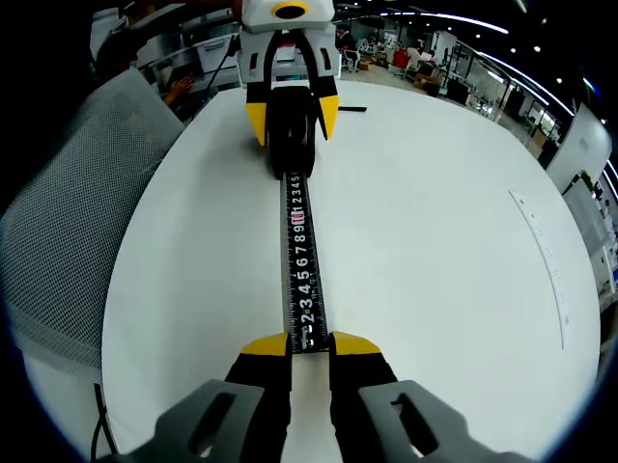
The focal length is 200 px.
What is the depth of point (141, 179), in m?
0.232
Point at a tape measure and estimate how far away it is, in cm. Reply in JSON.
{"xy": [307, 328], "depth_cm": 11.8}
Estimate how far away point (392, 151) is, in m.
0.238
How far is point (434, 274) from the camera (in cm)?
14.7
